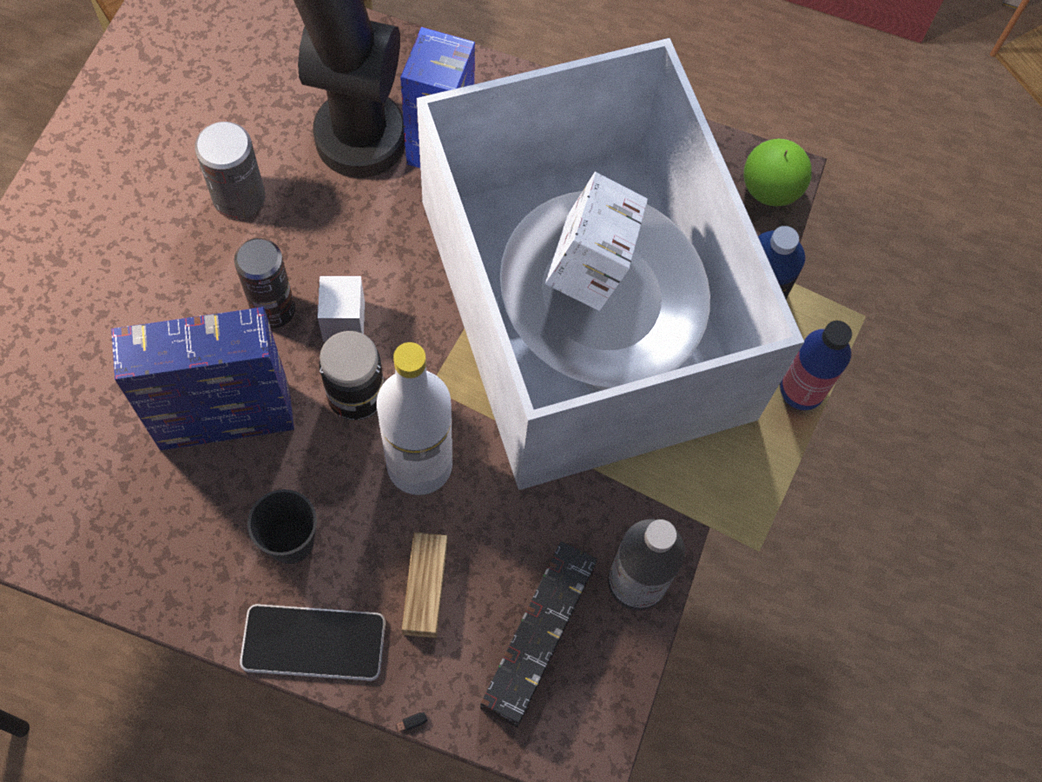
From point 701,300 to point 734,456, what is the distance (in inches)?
7.51

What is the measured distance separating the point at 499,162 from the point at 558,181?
0.099m

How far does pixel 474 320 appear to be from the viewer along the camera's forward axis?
143.5 centimetres

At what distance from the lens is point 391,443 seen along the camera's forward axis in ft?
4.342

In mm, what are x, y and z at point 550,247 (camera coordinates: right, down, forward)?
(34, -165, 1449)

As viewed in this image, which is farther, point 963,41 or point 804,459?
point 963,41

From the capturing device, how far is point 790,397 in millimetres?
1502

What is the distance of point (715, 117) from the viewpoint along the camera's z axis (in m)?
2.692

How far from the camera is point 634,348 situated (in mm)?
1426

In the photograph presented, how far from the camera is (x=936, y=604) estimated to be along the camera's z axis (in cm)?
230.0

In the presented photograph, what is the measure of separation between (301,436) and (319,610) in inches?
8.25

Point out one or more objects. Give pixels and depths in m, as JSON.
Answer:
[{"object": "phone", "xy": [313, 642], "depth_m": 1.376}, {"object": "jar", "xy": [351, 374], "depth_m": 1.387}]

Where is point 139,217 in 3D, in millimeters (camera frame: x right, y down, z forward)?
(-476, -216, 1579)

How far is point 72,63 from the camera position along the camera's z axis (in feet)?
8.774

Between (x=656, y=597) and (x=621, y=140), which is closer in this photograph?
(x=656, y=597)

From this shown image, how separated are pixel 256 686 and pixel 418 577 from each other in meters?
0.924

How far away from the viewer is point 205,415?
139.3cm

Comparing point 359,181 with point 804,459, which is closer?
point 359,181
